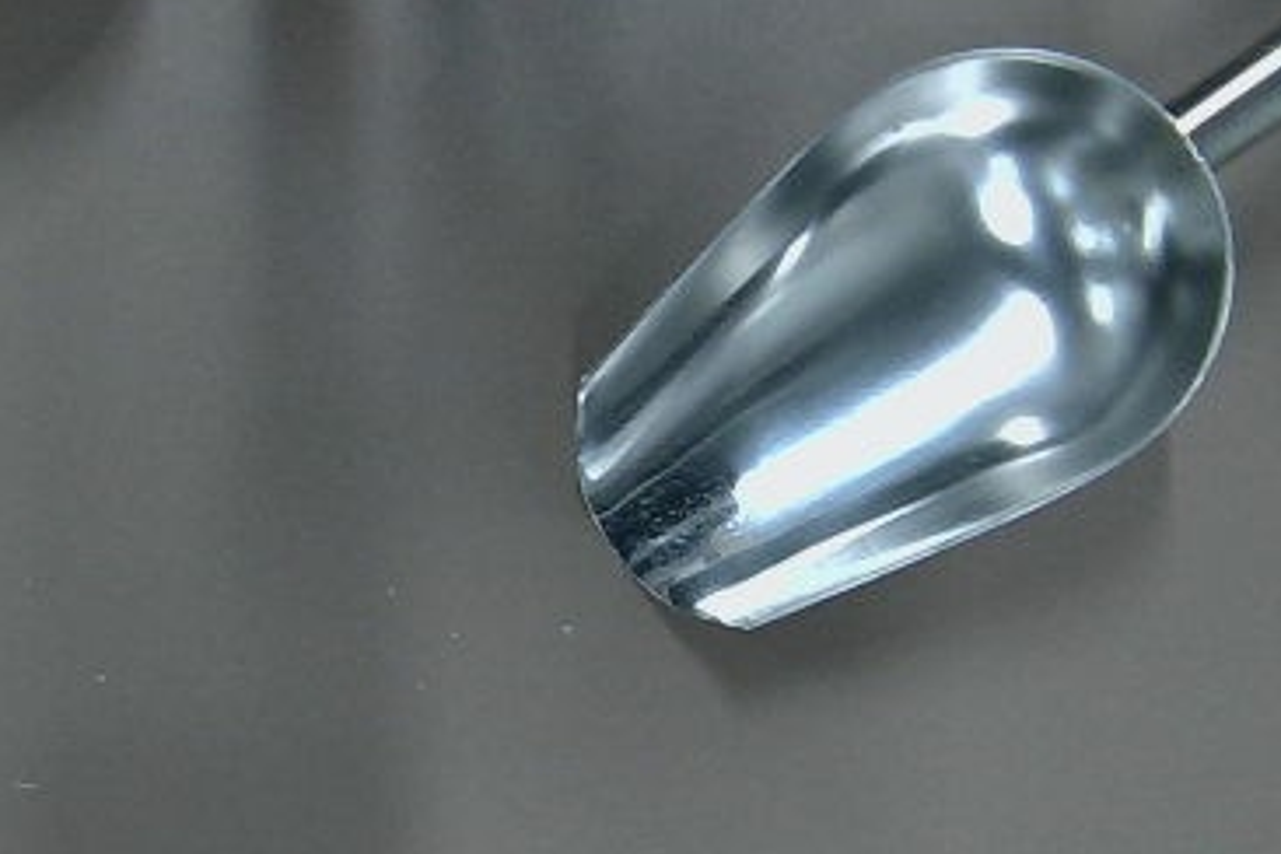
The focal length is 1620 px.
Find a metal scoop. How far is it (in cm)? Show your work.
Pixel: (967, 306)
Opposite edges: (992, 54), (1178, 407)
Span in pixels = sqrt((1178 - 992)^2 + (407 - 54)^2) = 399 px
Actual span ≈ 8.6 cm
Distance = focal length * actual span / span in pixels = 1620 * 8.6 / 399 = 34.9 cm
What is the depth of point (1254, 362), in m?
0.379
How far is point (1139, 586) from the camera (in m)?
0.376
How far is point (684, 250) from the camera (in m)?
0.394
